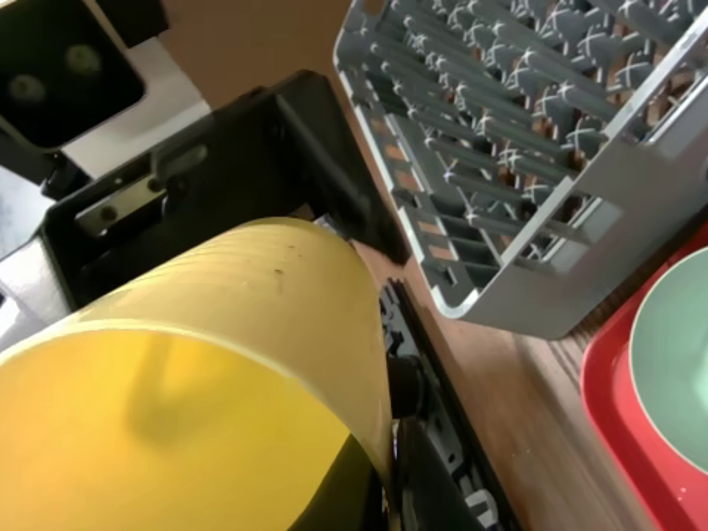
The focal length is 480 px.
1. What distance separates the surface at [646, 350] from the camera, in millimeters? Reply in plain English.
The surface at [646, 350] lies at roughly 264 millimeters from the camera.
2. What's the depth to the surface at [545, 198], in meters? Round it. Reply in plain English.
The range from the camera to the surface at [545, 198] is 0.38 meters.
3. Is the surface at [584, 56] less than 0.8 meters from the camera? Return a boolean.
true
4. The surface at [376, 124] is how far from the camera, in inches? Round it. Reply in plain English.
The range from the camera to the surface at [376, 124] is 21 inches.
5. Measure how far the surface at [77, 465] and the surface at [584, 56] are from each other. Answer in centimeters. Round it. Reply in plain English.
The straight-line distance between the surface at [77, 465] and the surface at [584, 56] is 42 centimeters.
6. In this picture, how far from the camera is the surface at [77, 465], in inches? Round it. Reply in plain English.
The range from the camera to the surface at [77, 465] is 4 inches.
